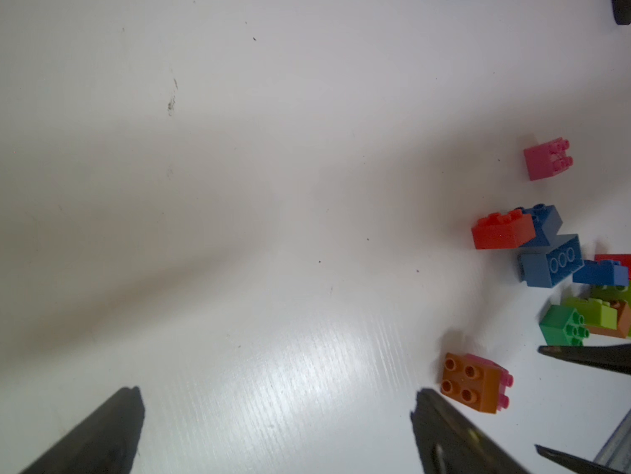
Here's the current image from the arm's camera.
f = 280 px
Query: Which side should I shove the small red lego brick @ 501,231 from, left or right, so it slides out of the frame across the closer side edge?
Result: left
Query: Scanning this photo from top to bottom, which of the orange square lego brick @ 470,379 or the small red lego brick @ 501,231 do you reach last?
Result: the orange square lego brick
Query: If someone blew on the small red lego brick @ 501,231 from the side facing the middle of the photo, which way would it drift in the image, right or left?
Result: right
